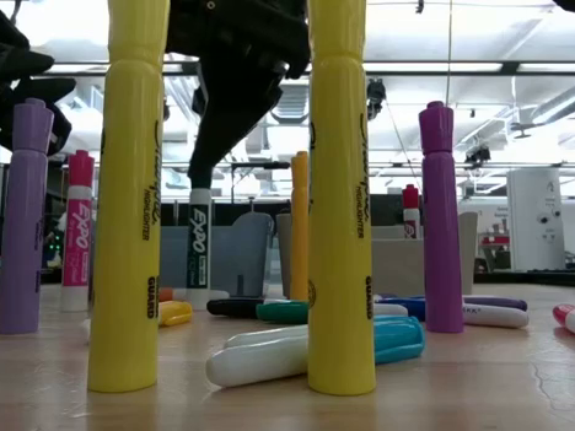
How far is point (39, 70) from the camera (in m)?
0.33
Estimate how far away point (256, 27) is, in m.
0.24
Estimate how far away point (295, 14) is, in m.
0.32
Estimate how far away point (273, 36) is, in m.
0.24
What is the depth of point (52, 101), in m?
0.35
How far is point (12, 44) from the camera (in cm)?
39.5
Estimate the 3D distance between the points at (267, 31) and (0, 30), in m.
0.30
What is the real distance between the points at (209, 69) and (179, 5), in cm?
5.1
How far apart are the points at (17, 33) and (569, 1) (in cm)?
54.3
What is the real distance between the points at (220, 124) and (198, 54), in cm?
8.5
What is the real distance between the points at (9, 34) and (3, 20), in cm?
1.3
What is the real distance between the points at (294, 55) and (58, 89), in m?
0.23
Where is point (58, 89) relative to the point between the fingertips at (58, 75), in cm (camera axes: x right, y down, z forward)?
-0.5, 0.8, 1.0
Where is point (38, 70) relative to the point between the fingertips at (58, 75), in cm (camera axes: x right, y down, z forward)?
-0.9, 0.1, -1.3
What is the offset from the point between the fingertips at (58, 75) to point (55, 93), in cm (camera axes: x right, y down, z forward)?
-0.7, 1.3, 0.8
